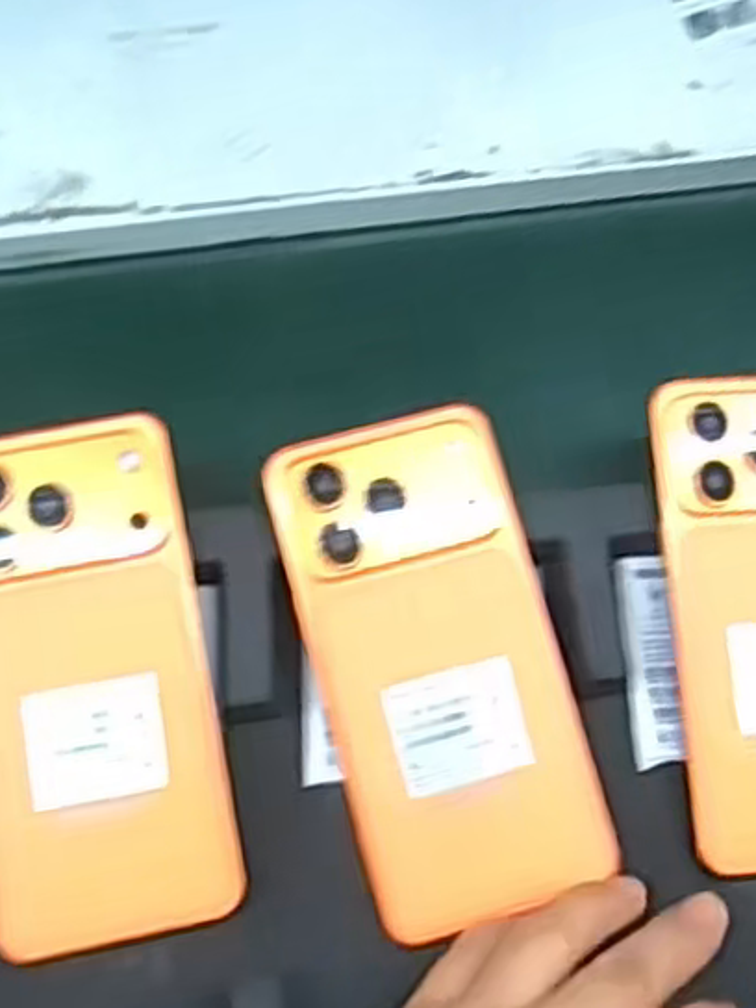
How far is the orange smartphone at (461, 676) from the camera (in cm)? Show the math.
Edges: (361, 428), (509, 913)
Actual span parallel to the image plane ≈ 16.4 cm
Span in pixels = √((509 - 361)² + (913 - 428)²) = 507 px
Focal length ≈ 1200 px
Distance from the camera = focal length · actual span / span in pixels = 1200 · 16.4 / 507 = 38.8 cm
